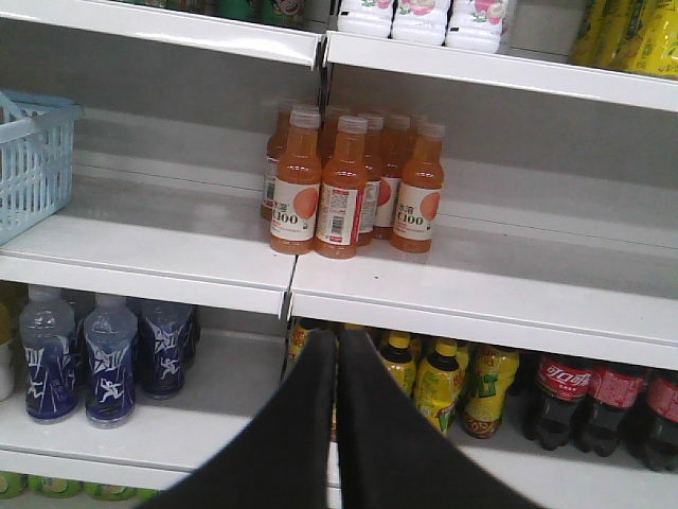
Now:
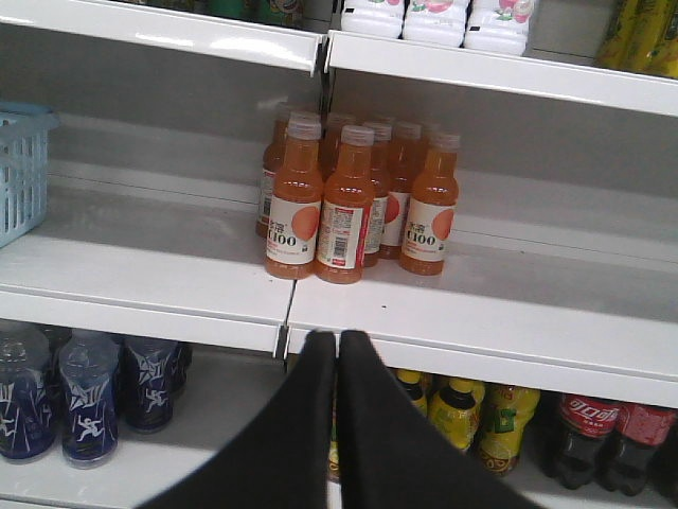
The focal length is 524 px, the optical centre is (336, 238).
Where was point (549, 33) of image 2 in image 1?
[525, 33]
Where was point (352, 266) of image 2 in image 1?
[348, 243]
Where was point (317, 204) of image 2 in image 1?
[316, 186]
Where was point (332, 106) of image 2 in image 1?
[329, 99]
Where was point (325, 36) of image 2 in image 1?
[324, 36]
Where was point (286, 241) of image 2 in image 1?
[289, 219]
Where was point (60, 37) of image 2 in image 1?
[81, 37]
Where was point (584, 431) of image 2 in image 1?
[559, 395]
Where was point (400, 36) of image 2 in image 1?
[390, 36]
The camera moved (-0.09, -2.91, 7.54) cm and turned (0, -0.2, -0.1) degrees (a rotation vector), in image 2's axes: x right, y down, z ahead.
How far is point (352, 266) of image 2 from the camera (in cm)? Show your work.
Same point in image 1: (348, 243)
Lens distortion: small
With the camera's turn undone = (348, 243) rotated by (0, 0.2, 0.1) degrees = (350, 243)
Disparity in y = 243 - 266 = -23 px
Pixels from centre = 243 - 238 = 5 px
Depth = (focal length · move down - pixels from centre · move ahead) / disparity = (524 · (-2.91) - 5 · 7.54) / (-23) = (-1524.84 - 37.7) / (-23) = -1562.54 / (-23) = 67.9 cm
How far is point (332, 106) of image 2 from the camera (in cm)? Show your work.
Same point in image 1: (329, 99)
Lens distortion: small
With the camera's turn undone = (329, 99) rotated by (0, 0.2, 0.1) degrees = (331, 99)
Disparity in y = 99 - 106 = -7 px, too small to triangulate
Estimated depth ≈ 82.9 cm
